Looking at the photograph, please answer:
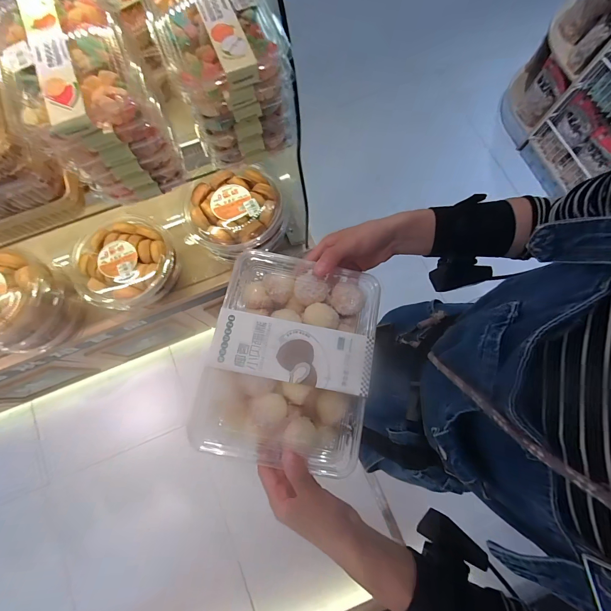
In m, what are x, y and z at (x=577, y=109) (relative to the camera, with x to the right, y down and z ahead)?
(1.106, -0.798, 1.315)

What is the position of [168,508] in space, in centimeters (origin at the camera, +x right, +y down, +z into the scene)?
(-58.9, 87.4, 139.0)

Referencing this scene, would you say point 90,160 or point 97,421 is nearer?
point 90,160

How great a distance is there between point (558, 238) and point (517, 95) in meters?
1.863

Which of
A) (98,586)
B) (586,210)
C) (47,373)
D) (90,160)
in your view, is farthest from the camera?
(98,586)

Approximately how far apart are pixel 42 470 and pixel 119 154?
1453mm

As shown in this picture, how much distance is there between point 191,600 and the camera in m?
1.268

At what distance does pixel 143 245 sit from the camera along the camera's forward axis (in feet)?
2.649

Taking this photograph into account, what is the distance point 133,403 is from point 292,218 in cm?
119.3

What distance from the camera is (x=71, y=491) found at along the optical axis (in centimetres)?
130.7

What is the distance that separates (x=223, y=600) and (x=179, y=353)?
990 millimetres

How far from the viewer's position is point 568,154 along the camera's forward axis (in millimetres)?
1422

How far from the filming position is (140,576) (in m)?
1.300

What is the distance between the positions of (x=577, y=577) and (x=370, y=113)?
213.5 centimetres

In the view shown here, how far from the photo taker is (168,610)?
125.6 centimetres

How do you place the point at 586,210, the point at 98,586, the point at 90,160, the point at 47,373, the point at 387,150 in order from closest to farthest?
the point at 586,210
the point at 90,160
the point at 47,373
the point at 98,586
the point at 387,150

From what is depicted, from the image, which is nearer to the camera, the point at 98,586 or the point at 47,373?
the point at 47,373

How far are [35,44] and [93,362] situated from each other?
102.7 centimetres

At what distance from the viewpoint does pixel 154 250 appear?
814 millimetres

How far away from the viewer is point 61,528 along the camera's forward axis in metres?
1.300

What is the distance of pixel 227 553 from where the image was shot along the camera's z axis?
1345mm

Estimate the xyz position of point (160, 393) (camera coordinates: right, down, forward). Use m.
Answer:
(-0.700, 0.423, 1.555)

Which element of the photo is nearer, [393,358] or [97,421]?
[393,358]
